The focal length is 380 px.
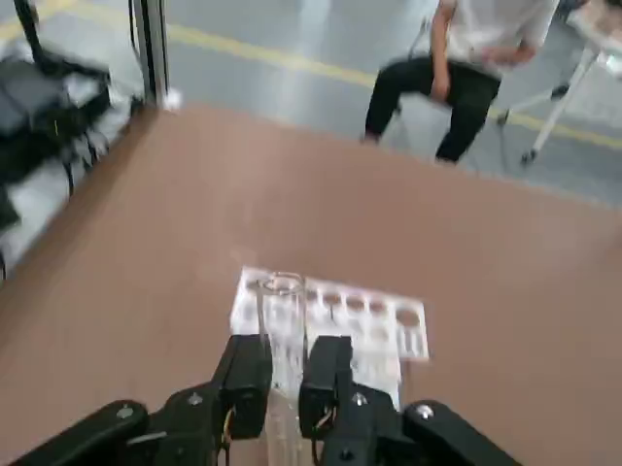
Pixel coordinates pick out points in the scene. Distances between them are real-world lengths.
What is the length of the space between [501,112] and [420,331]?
2.889 metres

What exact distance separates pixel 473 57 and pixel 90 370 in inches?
70.30

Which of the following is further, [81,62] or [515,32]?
[515,32]

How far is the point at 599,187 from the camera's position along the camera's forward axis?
241.5 cm

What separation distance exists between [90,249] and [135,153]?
21.4cm

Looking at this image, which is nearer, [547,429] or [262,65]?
[547,429]

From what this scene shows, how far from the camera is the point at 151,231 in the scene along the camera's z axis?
1.826ft

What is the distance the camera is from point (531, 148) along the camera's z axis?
254.2 centimetres

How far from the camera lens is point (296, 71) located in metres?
2.592

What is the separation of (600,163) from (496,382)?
111.56 inches

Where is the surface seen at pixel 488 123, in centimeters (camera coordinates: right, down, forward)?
(123.4, -80.4, 264.6)

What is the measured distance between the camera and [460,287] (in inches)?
24.17

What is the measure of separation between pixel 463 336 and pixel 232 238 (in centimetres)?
37.6

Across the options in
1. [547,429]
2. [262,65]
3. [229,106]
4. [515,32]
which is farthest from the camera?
[262,65]

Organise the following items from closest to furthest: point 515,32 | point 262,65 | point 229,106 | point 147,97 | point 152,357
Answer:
1. point 152,357
2. point 147,97
3. point 515,32
4. point 229,106
5. point 262,65

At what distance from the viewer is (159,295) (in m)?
0.494

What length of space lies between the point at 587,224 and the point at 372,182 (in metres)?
0.489

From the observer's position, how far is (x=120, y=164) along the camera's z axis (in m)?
0.630

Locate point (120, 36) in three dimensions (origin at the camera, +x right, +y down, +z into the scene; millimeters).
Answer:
(-1238, -1289, 2388)

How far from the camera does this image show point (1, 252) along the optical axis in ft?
1.583

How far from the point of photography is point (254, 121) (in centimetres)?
78.4

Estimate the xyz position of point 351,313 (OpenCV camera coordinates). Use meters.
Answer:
(0.042, 0.086, 0.423)

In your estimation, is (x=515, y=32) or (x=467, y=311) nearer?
(x=467, y=311)
